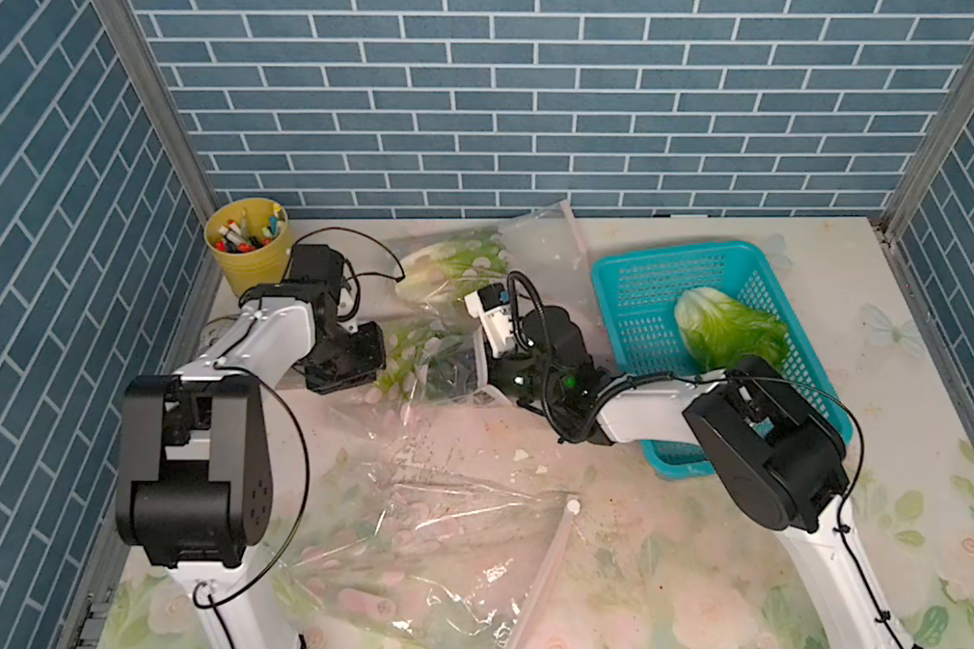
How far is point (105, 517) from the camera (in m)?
0.946
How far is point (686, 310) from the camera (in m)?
1.054
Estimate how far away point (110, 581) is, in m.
0.873
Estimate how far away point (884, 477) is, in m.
0.943
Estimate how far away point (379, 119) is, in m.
1.106
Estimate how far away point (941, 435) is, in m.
0.989
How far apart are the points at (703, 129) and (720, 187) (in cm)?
13.2
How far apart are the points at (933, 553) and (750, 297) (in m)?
0.401
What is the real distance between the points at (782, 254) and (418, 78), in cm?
66.6
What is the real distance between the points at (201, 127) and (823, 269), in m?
1.038
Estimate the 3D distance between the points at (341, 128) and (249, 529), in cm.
74.9
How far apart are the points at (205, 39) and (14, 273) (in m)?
0.419
